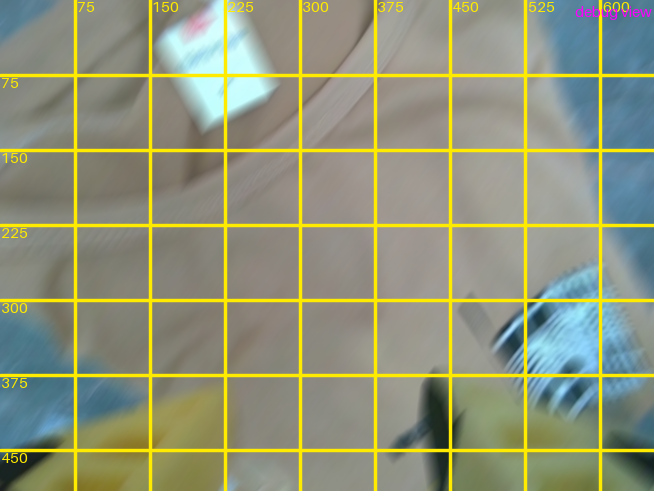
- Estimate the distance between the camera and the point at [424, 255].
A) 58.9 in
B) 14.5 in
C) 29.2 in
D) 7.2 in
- D
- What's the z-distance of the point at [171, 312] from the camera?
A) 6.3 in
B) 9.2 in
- A
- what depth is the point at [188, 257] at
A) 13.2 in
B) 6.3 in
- B
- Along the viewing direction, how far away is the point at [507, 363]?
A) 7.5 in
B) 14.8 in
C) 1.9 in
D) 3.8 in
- A
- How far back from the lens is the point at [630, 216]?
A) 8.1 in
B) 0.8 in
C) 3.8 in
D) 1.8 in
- A
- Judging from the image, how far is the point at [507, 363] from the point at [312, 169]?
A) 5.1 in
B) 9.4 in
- A
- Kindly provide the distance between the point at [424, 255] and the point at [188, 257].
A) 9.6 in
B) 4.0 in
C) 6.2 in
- B
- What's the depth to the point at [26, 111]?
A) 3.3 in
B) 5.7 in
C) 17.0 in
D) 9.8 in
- B
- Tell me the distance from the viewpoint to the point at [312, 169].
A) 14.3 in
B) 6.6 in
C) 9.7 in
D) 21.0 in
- B
